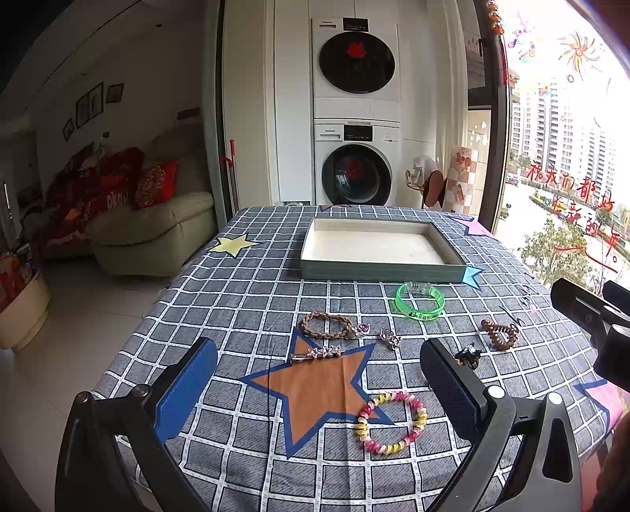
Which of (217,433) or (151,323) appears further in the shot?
(151,323)

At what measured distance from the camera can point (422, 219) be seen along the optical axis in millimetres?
655

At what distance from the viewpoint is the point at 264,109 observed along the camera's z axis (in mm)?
1118

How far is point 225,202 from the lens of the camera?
56.04 inches

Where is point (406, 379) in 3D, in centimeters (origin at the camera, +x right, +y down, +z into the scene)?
(9.6, 11.9, 23.2)

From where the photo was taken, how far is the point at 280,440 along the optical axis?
178mm

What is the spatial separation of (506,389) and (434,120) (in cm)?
178.4

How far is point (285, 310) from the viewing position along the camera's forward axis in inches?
13.17

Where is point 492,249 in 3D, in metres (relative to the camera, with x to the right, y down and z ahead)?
(0.437, -0.051, 0.493)

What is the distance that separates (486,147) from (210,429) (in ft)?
5.90

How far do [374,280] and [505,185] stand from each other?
4.369 ft

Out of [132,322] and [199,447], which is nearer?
[199,447]

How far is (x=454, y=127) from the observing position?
1.18m

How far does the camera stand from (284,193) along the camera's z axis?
67.30 inches

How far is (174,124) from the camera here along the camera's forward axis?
1755 millimetres

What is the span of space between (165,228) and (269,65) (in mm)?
1224

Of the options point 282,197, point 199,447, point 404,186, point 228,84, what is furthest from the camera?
point 282,197

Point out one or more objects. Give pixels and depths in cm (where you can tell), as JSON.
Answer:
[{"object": "grey checked cloth", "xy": [244, 311], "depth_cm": 33.0}, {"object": "small charm", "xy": [389, 339], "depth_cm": 28.0}, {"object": "shallow grey-green tray", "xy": [377, 272], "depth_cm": 38.1}, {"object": "star hair clip", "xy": [317, 353], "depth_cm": 26.2}, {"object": "pink-yellow bead bracelet", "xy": [391, 421]}, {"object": "sofa", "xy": [149, 232], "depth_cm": 106.3}]
